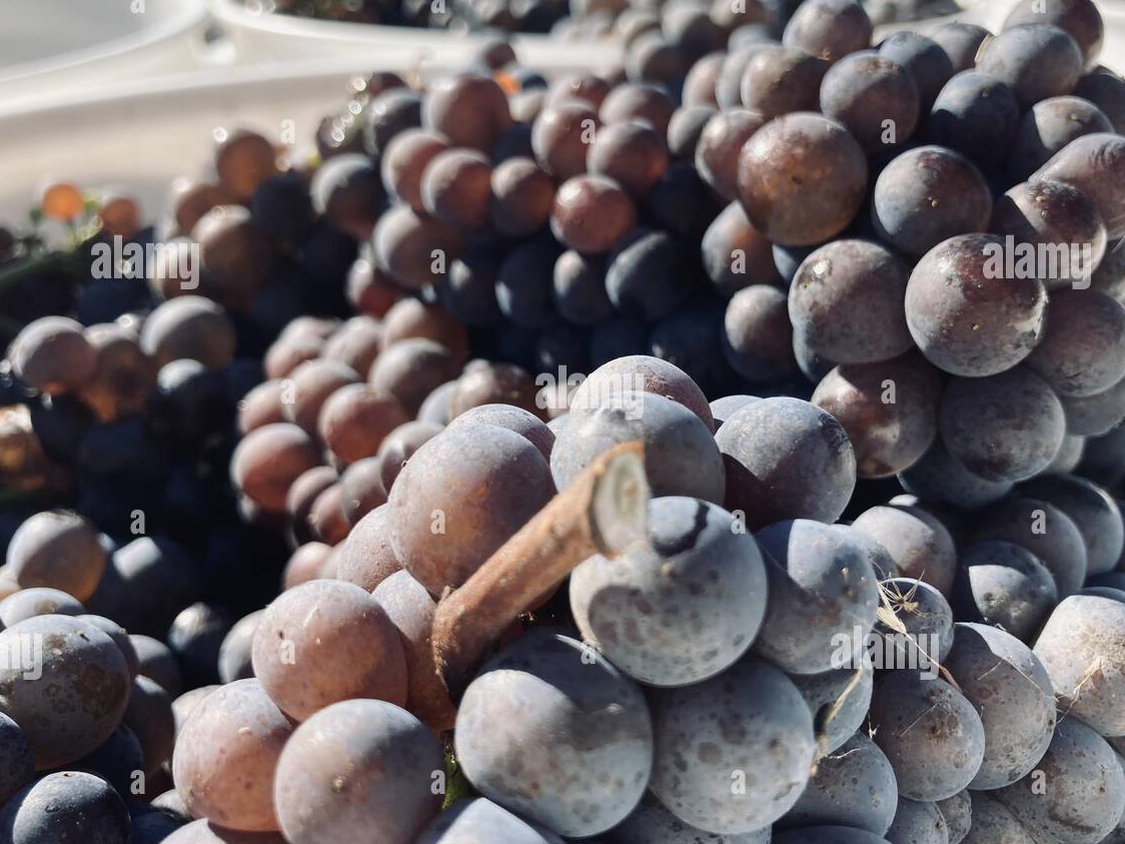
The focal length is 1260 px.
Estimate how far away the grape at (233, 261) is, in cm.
24.2
